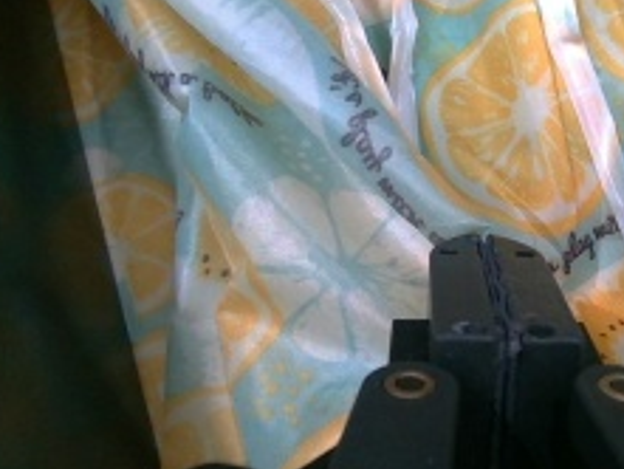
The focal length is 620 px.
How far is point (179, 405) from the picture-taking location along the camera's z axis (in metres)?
0.13

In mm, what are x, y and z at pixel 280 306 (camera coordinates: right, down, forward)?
(-5, 12, 108)

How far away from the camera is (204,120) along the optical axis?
11.9cm

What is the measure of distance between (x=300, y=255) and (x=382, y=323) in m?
0.02

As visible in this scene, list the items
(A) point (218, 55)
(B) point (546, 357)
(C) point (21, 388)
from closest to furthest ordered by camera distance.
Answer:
(B) point (546, 357)
(C) point (21, 388)
(A) point (218, 55)

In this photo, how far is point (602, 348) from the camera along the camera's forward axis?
0.11m

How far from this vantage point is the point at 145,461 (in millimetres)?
121

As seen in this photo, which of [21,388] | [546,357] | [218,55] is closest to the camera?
[546,357]

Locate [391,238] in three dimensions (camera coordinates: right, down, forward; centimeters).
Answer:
(1.4, 0.1, 10.8)

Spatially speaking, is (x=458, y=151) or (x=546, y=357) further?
(x=458, y=151)

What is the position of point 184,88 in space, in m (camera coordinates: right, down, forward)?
(-0.023, -0.028, 0.122)

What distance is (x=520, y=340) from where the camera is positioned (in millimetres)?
71

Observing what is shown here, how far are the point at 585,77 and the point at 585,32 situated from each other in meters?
0.01

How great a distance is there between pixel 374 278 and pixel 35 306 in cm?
5.7

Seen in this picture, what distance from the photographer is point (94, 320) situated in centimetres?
12.7

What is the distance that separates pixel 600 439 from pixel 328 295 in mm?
56

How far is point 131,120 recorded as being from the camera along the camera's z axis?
0.510 ft

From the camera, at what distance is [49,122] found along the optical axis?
0.14 m

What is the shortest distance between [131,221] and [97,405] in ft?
0.15

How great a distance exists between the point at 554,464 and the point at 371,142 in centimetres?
6.3

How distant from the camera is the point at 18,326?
10.5 cm

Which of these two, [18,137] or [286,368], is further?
[18,137]
